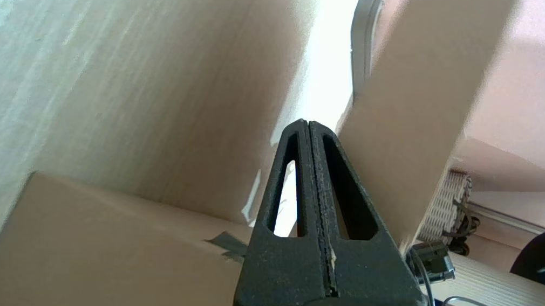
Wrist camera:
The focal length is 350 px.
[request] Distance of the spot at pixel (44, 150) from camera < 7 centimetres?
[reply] No
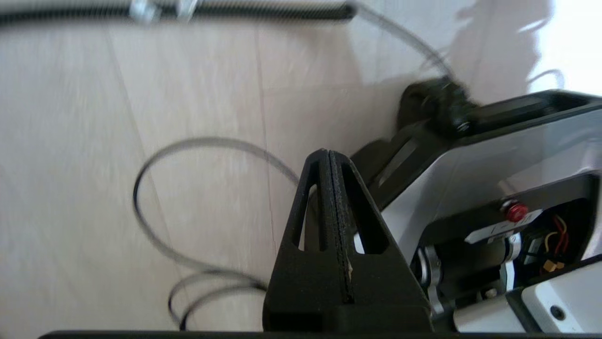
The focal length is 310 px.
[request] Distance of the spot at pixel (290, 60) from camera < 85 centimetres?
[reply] Yes
